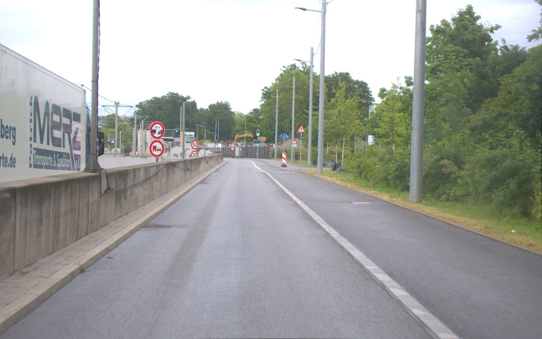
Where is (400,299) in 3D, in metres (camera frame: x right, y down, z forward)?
(1.31, 1.32, 9.63)

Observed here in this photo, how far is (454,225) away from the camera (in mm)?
17894

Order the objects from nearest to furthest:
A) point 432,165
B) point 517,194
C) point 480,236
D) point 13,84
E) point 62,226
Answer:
point 62,226, point 480,236, point 13,84, point 517,194, point 432,165

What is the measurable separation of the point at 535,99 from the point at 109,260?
22.6m

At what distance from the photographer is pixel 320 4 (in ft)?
192

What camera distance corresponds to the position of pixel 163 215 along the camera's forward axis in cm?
2090

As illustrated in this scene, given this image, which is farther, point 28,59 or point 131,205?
point 131,205

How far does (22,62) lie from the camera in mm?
17952

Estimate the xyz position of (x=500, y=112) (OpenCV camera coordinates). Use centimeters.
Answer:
(785, -181, 3290)

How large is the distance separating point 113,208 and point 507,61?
23.0 m

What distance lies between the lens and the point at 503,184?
22.4 m

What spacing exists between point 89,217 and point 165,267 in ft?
10.9

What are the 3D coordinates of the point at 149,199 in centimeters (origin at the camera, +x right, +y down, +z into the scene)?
(-289, 80, 2340)

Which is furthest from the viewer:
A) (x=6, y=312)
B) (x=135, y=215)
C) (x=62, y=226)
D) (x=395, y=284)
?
(x=135, y=215)

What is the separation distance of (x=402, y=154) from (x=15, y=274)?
2958 centimetres

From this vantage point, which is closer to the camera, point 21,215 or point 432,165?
point 21,215

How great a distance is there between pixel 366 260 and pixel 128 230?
4828 millimetres

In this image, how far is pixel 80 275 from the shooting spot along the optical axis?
35.9 feet

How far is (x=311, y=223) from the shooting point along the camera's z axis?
19255 millimetres

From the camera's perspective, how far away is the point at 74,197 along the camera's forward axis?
13532 mm

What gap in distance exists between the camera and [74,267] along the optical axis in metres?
11.2

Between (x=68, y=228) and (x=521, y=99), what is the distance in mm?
24146

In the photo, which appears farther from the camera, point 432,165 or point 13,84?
point 432,165
